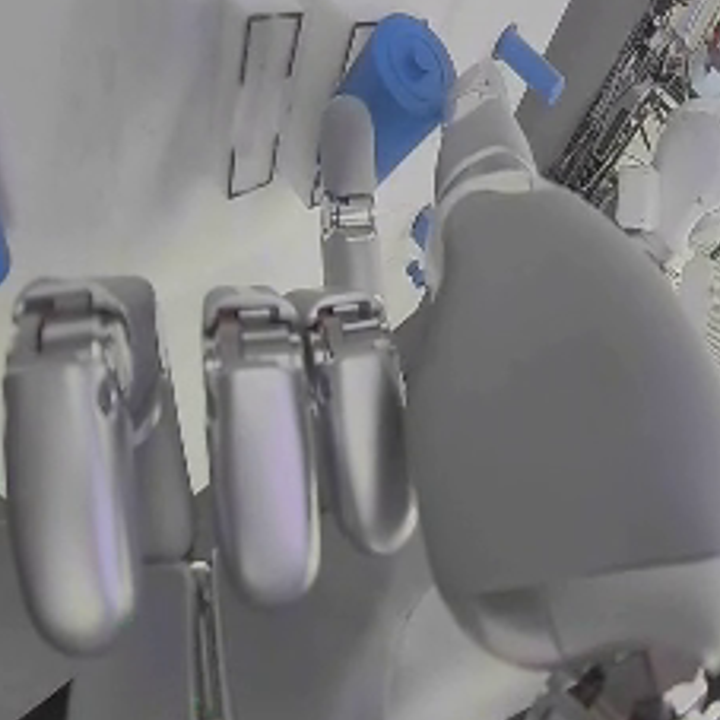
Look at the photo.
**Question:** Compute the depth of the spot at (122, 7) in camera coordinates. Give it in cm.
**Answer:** 8.2 cm

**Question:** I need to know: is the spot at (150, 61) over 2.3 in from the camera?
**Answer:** yes

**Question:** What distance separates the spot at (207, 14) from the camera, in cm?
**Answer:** 9.8 cm

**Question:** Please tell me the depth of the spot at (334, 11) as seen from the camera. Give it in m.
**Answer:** 0.125 m

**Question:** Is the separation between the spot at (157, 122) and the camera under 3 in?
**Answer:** no

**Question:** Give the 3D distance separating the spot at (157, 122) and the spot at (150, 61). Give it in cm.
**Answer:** 1.7 cm

